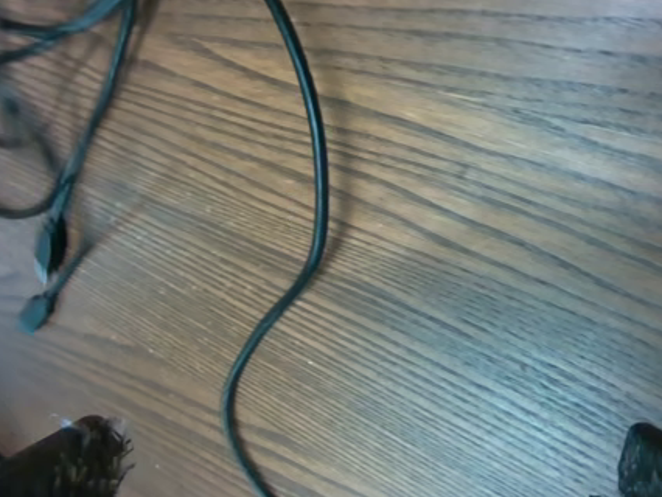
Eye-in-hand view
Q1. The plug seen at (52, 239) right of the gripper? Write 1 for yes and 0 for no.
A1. 0

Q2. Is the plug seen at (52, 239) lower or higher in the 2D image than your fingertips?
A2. higher

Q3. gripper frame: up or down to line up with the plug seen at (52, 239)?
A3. down

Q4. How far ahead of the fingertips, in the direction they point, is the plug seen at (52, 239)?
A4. 7.6 inches

